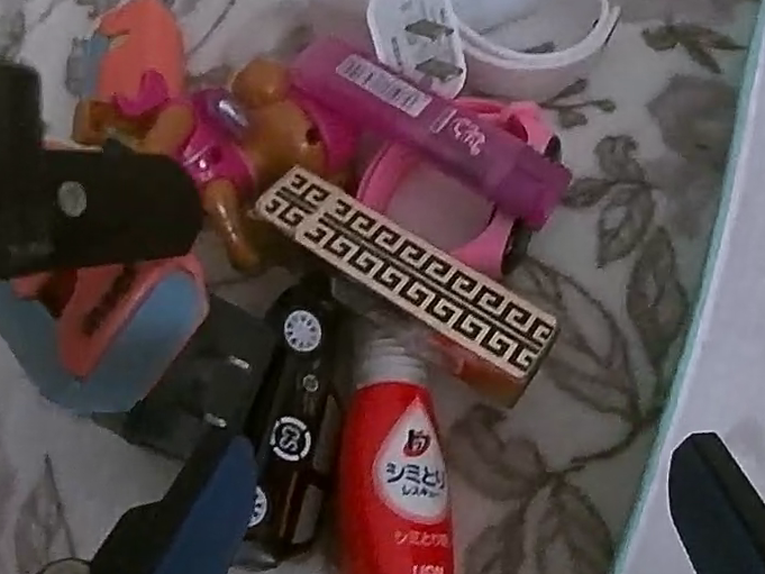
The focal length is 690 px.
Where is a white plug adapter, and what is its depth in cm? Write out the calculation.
Location: (417, 29)
Endpoints: (373, 48), (457, 26)
Size in pixels = sqrt((457 - 373)^2 + (48 - 26)^2) = 87 px
Real size: about 2.4 cm
Distance from the camera = focal length * real size / size in pixels = 690 * 2.4 / 87 = 19.0 cm
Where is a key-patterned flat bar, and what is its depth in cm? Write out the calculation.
Location: (411, 293)
Endpoints: (273, 187), (544, 358)
Size in pixels = sqrt((544 - 273)^2 + (358 - 187)^2) = 320 px
Real size: about 7.9 cm
Distance from the camera = focal length * real size / size in pixels = 690 * 7.9 / 320 = 17.0 cm
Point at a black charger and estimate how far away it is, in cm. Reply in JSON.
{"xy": [205, 379], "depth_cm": 14.4}
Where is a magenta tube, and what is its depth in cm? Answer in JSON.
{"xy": [434, 136], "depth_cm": 17.5}
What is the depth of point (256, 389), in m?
0.151
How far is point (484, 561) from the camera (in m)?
0.156
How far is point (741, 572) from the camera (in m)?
0.077
